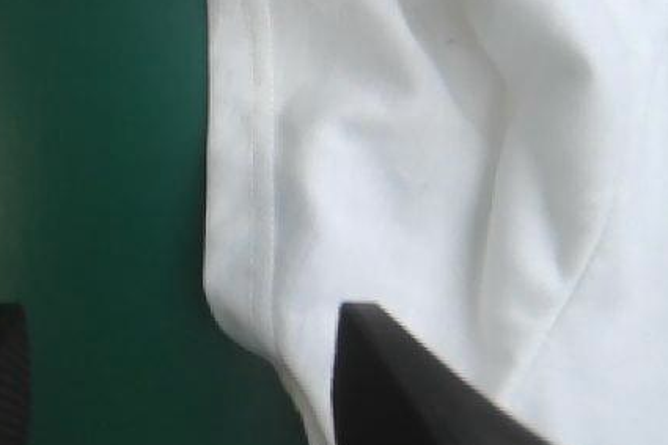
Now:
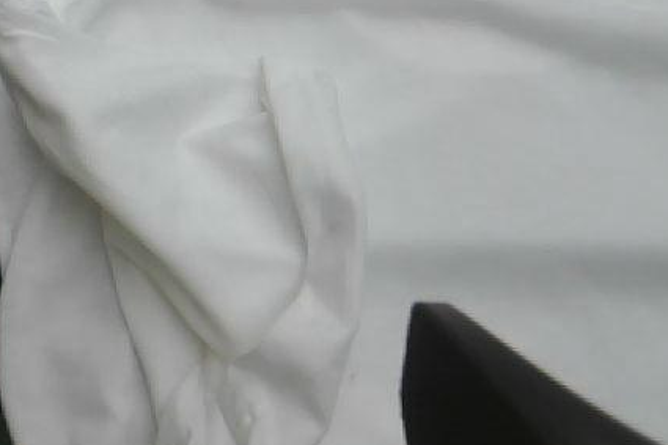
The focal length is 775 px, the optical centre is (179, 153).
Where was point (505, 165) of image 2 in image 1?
out of view
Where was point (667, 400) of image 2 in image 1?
out of view
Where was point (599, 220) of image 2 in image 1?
out of view
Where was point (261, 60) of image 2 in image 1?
out of view
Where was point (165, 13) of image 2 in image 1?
out of view
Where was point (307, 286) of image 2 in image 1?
out of view
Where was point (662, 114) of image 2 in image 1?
out of view
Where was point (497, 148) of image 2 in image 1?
out of view
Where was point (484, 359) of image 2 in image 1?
on the gripper
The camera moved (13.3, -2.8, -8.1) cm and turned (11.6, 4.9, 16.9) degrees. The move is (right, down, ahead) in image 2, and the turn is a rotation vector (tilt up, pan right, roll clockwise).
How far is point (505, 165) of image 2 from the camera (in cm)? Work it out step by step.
In image 1: out of view, so can't triangulate
Depth by eye ≈ 33.9 cm
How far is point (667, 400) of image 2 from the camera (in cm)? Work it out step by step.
In image 1: out of view, so can't triangulate
Depth by eye ≈ 32.2 cm
